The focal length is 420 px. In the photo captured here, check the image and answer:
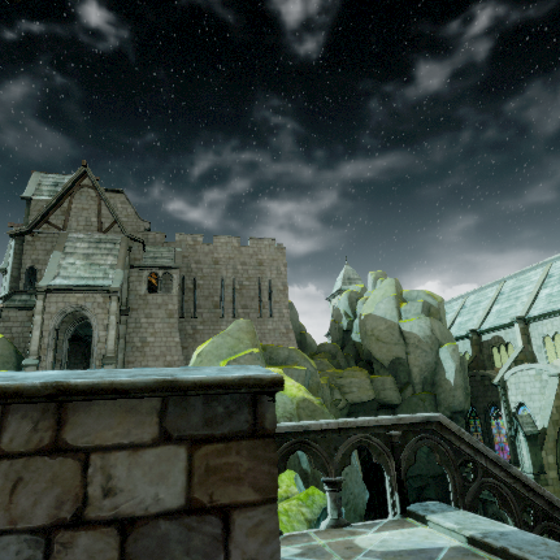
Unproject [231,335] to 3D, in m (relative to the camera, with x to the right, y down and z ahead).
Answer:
(-2.77, 3.27, 24.24)

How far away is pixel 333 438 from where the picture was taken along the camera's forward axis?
17.8 ft

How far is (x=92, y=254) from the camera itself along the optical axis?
1181 inches

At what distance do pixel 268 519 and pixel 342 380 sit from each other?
33.3m

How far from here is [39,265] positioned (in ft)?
99.5

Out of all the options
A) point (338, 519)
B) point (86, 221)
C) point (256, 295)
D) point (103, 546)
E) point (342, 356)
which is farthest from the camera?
point (342, 356)

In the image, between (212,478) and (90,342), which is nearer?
(212,478)

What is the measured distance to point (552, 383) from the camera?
2719cm

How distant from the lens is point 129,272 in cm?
3137

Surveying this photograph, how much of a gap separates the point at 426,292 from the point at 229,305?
18.3 m

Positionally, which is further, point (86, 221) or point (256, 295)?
point (256, 295)

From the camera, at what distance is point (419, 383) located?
34.6 metres

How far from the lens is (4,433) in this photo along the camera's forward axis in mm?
1926

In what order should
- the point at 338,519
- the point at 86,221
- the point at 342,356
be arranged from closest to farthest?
the point at 338,519 < the point at 86,221 < the point at 342,356

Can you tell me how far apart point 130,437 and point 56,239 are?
109ft

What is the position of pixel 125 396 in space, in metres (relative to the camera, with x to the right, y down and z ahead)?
(-0.76, 0.58, 2.06)

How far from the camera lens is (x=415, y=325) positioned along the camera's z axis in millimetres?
35756

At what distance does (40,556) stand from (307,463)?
41.2 ft

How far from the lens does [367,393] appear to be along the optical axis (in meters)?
33.4

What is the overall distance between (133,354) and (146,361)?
1.07 m

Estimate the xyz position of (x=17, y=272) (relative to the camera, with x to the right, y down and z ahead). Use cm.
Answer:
(-1831, -51, 2970)

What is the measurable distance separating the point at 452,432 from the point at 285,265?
32.2 meters

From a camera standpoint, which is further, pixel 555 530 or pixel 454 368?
pixel 454 368
